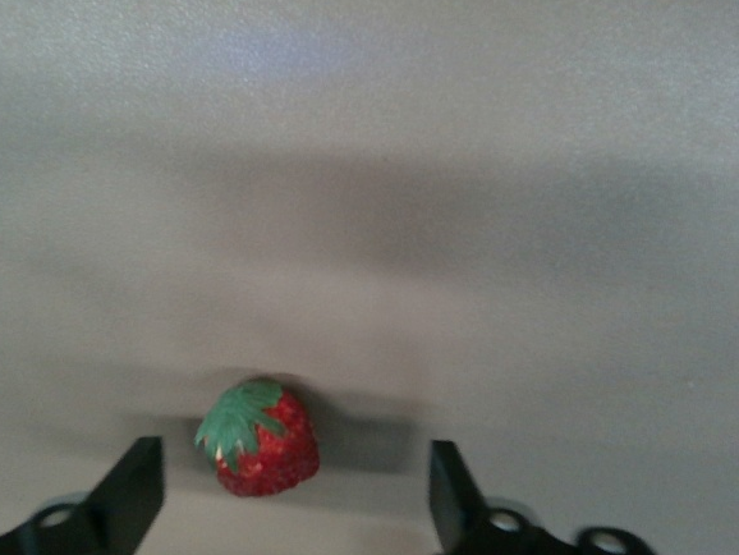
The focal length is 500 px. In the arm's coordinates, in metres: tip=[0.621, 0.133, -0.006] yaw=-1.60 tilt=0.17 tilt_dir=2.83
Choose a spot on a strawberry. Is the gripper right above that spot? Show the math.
Strawberry: pixel (257, 436)
Going straight down, the gripper lands at: (300, 453)
Error right in the image ≈ -0.009 m
Error up in the image ≈ 0.023 m
Image right, in the arm's axes = (cos(yaw), sin(yaw)) = (cos(-1.60), sin(-1.60)) = (-0.029, -1.000)
Image up, in the arm's axes = (-sin(yaw), cos(yaw)) = (1.000, -0.029)
Move = error right · image right + error up · image up = -0.009 · (-0.029, -1.000) + 0.023 · (1.000, -0.029) = (0.023, 0.008) m
New position = tip + move = (0.621, 0.133) + (0.023, 0.008) = (0.644, 0.141) m
Length of the move = √(0.023² + 0.008²) = 0.024 m
Lined up (within 0.02 m)? 0.024 ≥ 0.02, so no
